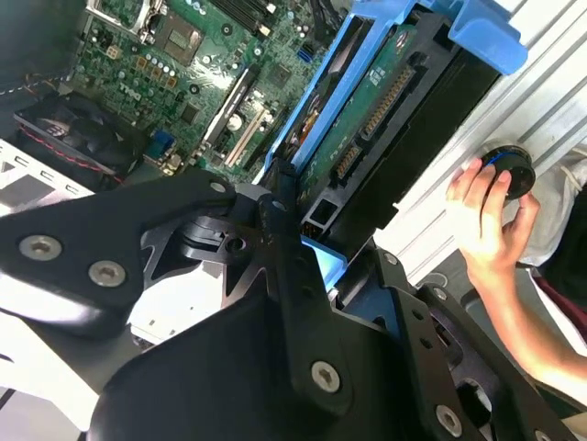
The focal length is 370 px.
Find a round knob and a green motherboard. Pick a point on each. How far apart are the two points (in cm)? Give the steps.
Round knob: at (510, 158), depth ~ 41.3 cm
Green motherboard: at (213, 89), depth ~ 41.4 cm
Gap in the image plane ~ 34.9 cm
Depth gap = 41.4 - 41.3 = 0.1 cm
Straight-line distance = sqrt(gap in the image plane**2 + depth gap**2) = sqrt(34.9**2 + 0.1**2) = 34.9 cm
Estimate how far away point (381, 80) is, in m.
0.110
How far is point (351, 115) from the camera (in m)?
0.121
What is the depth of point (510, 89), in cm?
41.4
